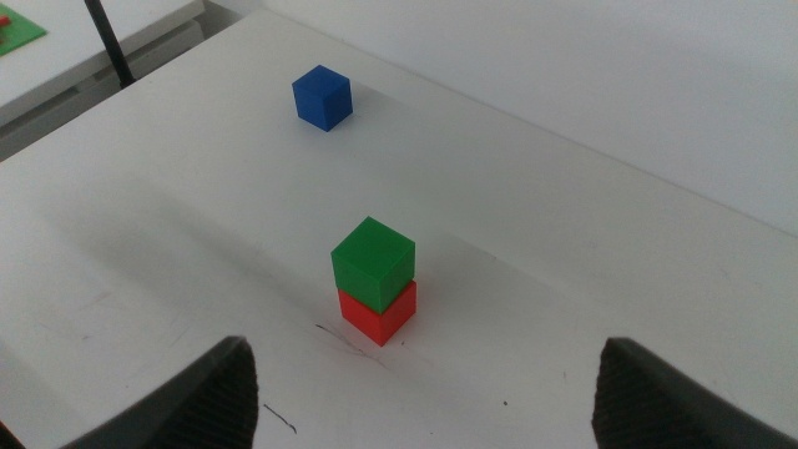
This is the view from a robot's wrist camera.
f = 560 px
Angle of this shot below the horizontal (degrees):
50°
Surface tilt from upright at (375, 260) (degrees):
87°
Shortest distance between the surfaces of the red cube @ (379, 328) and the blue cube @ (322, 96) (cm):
26 cm
